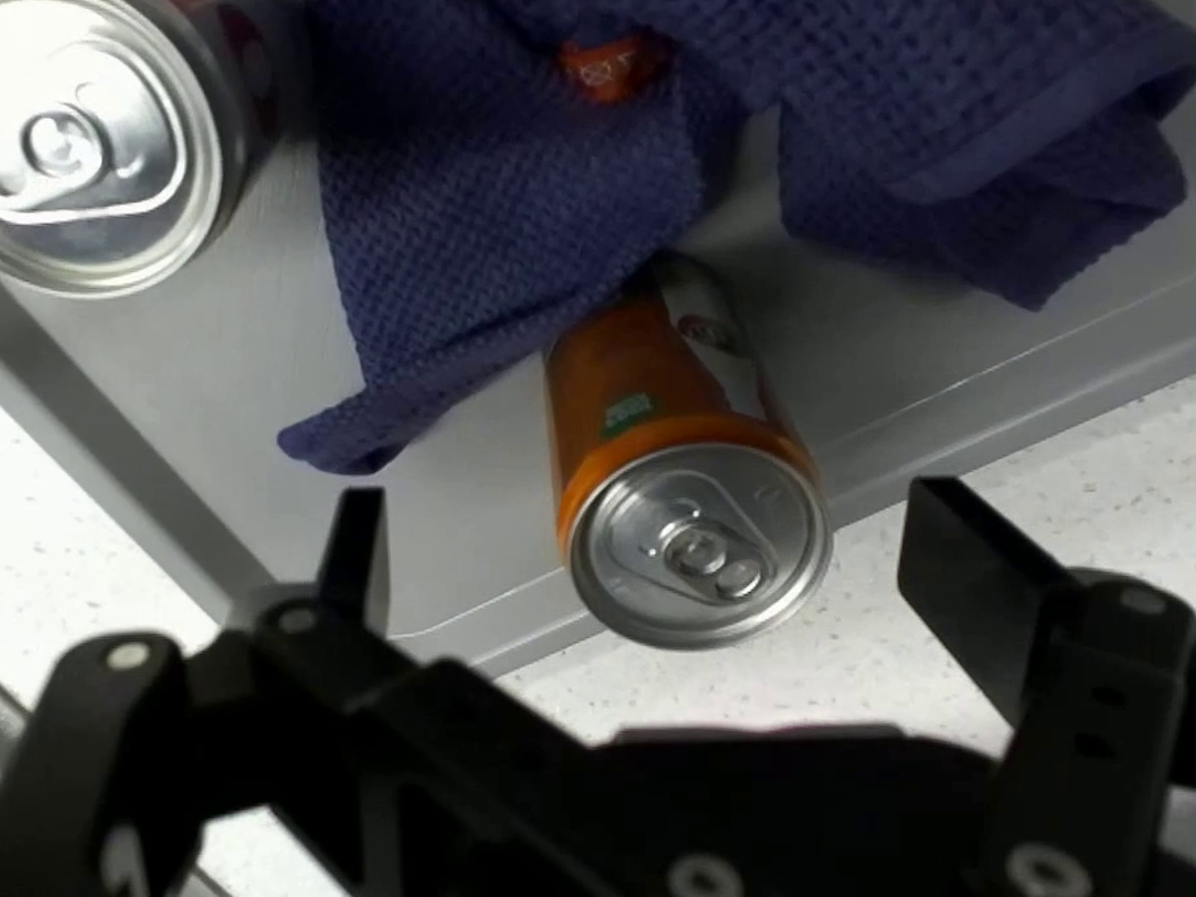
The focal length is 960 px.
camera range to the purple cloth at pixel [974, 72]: 6.1 inches.
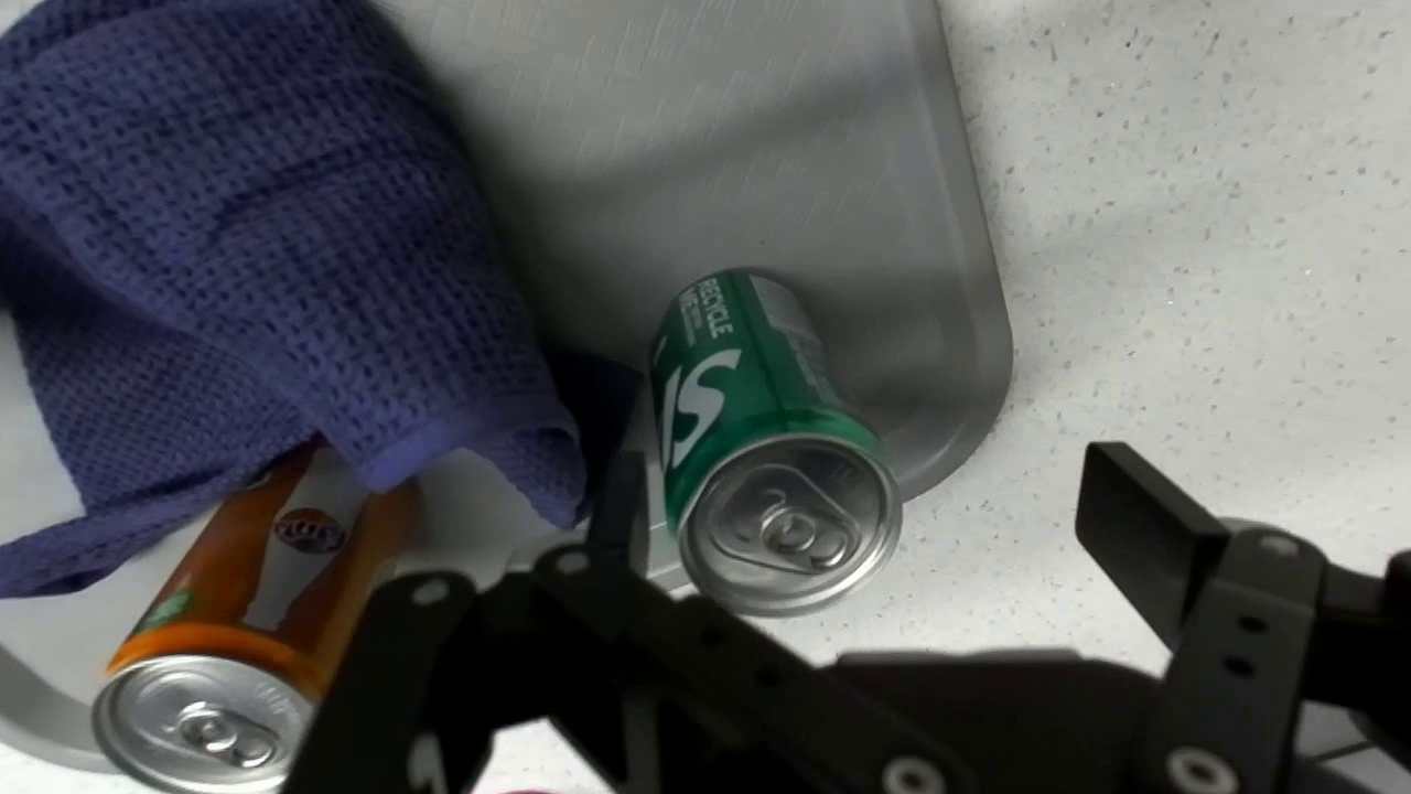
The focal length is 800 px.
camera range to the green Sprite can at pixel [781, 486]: 7.3 inches.
